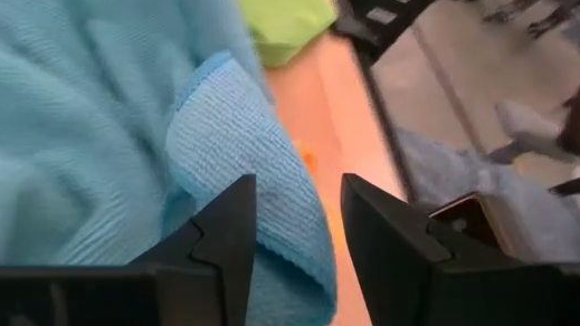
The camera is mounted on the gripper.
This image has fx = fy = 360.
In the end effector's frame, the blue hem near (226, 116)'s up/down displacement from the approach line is 2 centimetres up.
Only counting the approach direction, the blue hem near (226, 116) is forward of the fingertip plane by 2 centimetres.
